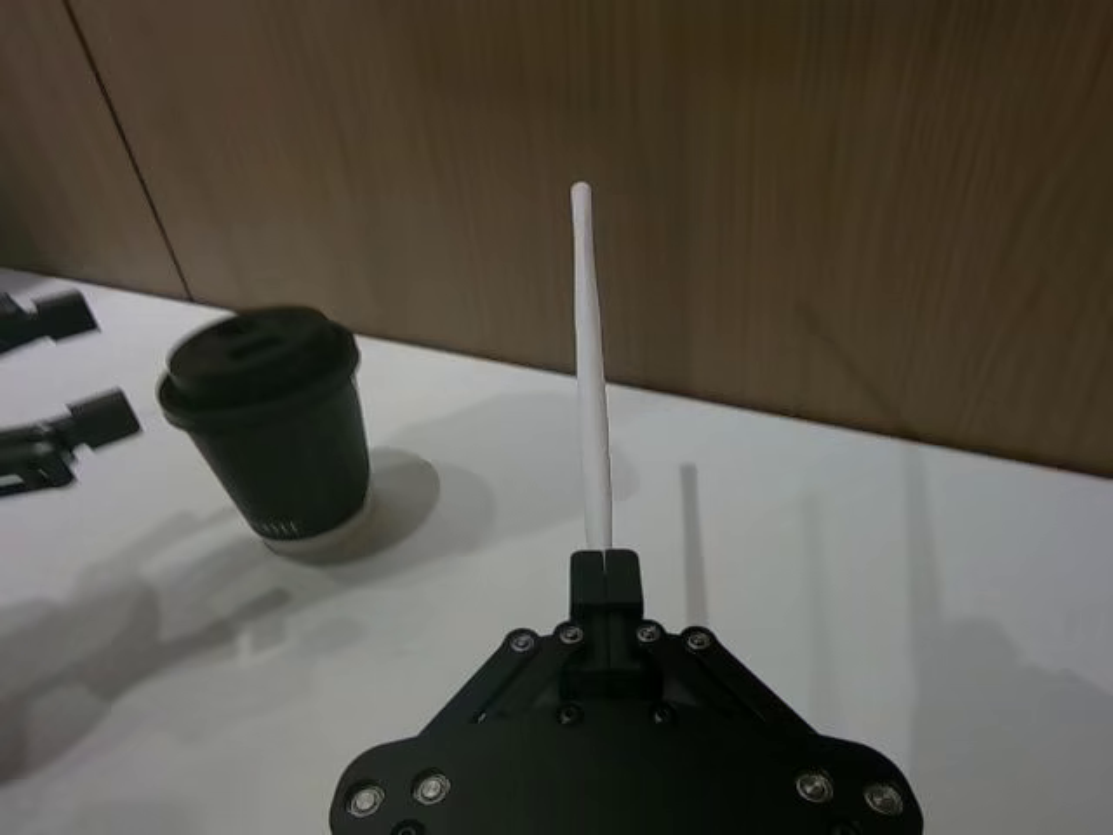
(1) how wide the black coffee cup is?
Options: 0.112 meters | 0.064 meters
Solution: 0.112 meters
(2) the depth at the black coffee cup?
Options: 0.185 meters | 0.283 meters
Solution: 0.283 meters
